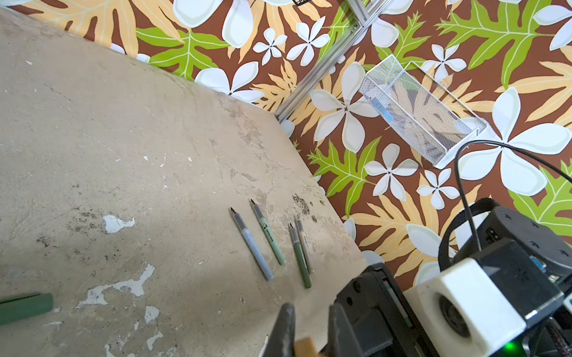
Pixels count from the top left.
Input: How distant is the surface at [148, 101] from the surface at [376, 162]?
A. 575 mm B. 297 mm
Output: A
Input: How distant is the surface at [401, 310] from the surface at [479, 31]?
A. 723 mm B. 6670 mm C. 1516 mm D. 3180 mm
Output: A
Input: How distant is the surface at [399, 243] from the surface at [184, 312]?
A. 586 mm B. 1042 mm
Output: A
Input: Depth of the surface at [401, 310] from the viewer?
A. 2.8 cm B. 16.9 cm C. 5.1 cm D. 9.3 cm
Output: B
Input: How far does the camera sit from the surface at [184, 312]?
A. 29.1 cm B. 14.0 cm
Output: A
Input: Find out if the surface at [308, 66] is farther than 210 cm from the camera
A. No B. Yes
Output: A
